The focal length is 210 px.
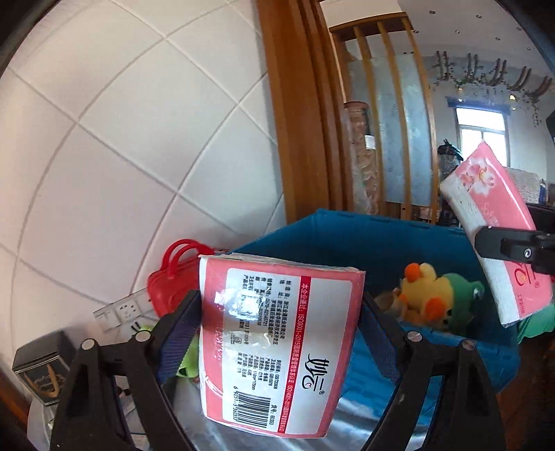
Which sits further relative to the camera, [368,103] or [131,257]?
[368,103]

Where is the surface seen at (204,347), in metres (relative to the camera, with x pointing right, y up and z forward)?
(-0.039, -0.061, 0.100)

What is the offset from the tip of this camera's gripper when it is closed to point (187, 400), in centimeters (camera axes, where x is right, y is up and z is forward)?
(-21.9, -37.6, 24.1)

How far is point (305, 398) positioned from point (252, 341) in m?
0.045

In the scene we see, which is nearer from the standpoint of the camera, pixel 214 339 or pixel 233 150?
pixel 214 339

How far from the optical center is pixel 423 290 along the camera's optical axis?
334 mm

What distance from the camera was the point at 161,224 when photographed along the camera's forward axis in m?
0.599

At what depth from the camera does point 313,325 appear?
93 millimetres

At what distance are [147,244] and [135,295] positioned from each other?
0.556 feet

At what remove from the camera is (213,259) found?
4.08 inches

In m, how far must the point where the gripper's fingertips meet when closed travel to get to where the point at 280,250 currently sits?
0.462

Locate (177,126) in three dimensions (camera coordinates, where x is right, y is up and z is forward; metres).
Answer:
(-0.321, 0.349, 0.572)

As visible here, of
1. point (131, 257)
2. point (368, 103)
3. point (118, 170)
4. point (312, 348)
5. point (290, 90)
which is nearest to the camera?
point (312, 348)

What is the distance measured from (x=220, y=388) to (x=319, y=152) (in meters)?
0.934

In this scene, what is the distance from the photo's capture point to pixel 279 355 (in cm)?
9.3

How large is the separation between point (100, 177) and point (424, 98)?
1781 mm

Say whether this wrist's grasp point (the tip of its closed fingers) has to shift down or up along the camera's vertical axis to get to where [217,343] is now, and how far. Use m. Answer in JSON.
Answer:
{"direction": "down", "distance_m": 0.022}

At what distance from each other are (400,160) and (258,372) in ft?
5.336

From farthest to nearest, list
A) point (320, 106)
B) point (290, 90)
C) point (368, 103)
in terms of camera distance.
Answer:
point (368, 103), point (320, 106), point (290, 90)

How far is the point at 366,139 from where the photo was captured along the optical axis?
3.873 feet

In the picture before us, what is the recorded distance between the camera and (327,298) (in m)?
0.094

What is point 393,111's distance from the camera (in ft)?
3.894

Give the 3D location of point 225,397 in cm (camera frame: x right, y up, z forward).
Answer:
(-2.9, -9.4, 9.4)

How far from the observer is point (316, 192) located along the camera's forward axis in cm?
93.5

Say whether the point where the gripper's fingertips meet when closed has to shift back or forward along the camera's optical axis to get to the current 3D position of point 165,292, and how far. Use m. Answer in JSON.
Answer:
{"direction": "forward", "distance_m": 0.356}

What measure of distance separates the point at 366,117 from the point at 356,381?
55.63 inches
